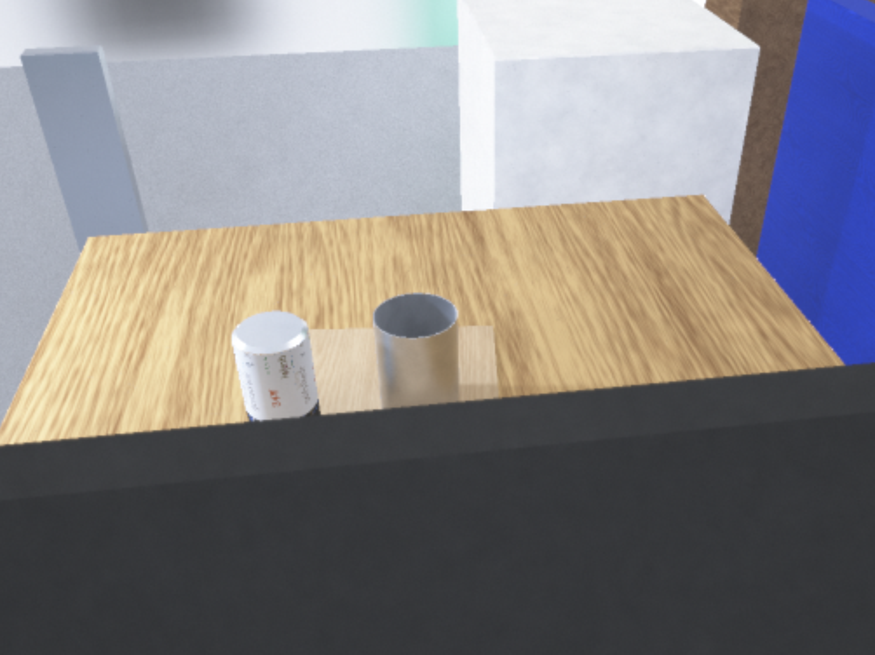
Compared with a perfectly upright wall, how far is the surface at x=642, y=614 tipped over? Approx. 0°.
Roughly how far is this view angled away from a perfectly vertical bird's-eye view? Approx. 57°.
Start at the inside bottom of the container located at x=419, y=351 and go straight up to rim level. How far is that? Approx. 4.1 inches.
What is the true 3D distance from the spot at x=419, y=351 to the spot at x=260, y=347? Approx. 5.4 inches.
